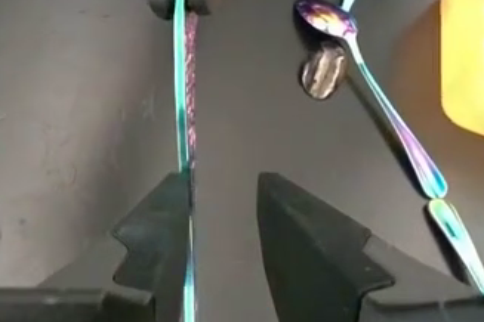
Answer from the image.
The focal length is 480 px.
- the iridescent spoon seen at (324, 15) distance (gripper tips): 13.1 in
